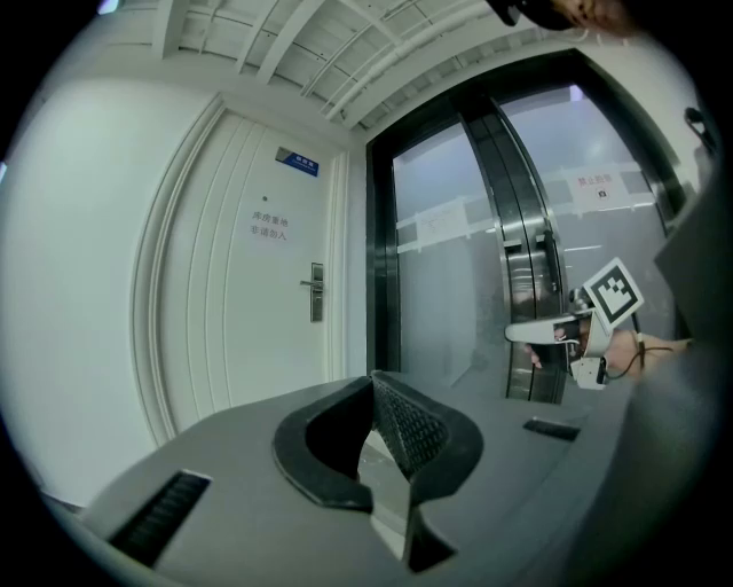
how much behind pixel x=446, y=366 is pixel x=385, y=225
Measure in inches. Leave out the unit.
16
Which one's further back, the lock plate at pixel x=315, y=292 or pixel x=509, y=280?
lock plate at pixel x=315, y=292
does the camera sit more than 1.1 inches from pixel x=415, y=433
Answer yes or no.
Yes.
Work out how far pixel x=466, y=377 is from the camera's viewpoint. Measure in inches. Leave out the unit.
31
Depth difference? pixel x=432, y=261 vs. pixel x=214, y=249. Measure in inches. Leave out the unit.
15
Pixel x=432, y=261 to pixel x=214, y=249, how far, in inches? Leave out the unit.
45
Measure pixel x=509, y=280 to the lock plate at pixel x=315, y=292, straight line. Measure in inches. Leave out the unit.
39
